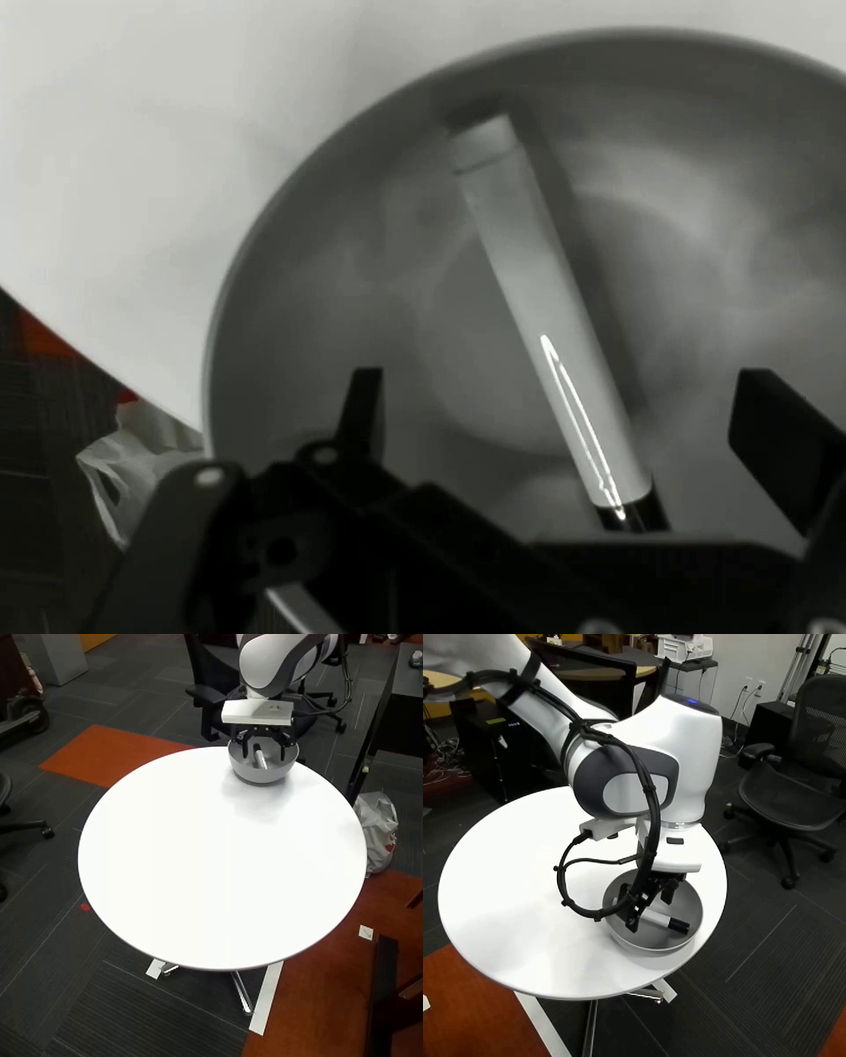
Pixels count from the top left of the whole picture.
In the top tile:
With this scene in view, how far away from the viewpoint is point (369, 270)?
0.541 feet

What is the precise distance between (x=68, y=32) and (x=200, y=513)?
14.4 centimetres

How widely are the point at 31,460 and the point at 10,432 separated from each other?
6.1 centimetres

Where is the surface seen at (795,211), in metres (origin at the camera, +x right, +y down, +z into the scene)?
(0.092, -0.026, 0.159)

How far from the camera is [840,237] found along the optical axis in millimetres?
154

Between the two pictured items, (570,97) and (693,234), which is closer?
(570,97)

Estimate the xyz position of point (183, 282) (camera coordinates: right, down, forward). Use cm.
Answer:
(-7.3, -1.0, 19.9)

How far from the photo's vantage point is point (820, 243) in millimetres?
161

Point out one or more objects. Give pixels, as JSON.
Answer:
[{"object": "marker", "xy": [545, 300]}]

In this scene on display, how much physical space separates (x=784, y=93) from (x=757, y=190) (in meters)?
0.05

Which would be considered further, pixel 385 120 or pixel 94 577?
pixel 94 577

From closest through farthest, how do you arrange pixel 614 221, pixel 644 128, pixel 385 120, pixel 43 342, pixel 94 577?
pixel 385 120, pixel 644 128, pixel 614 221, pixel 43 342, pixel 94 577

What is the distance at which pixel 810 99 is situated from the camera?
11.8 cm

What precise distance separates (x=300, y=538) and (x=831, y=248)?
0.465 feet

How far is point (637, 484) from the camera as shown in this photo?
6.91 inches

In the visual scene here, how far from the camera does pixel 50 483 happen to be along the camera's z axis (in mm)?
1172

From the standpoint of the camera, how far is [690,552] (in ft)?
0.30

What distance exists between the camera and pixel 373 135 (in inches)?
5.10
